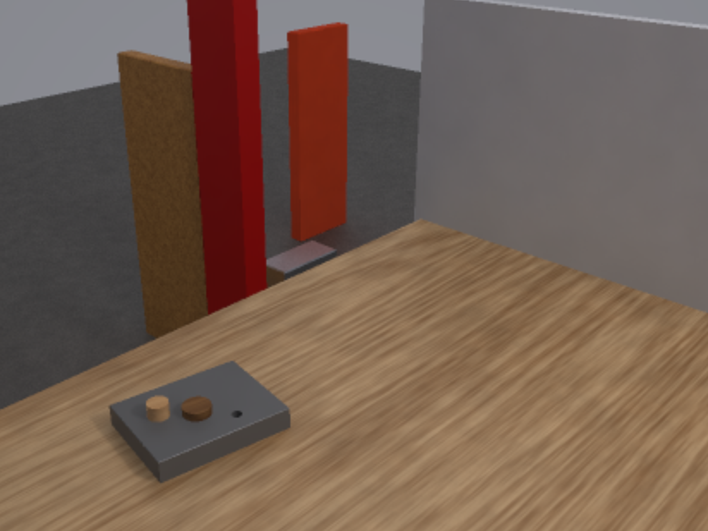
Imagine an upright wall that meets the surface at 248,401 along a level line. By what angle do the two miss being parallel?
90°
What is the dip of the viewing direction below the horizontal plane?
26°
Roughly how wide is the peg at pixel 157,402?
0.019 m
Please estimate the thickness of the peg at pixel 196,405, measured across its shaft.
0.026 m
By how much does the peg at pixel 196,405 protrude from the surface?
0.008 m
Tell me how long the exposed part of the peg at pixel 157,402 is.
0.014 m
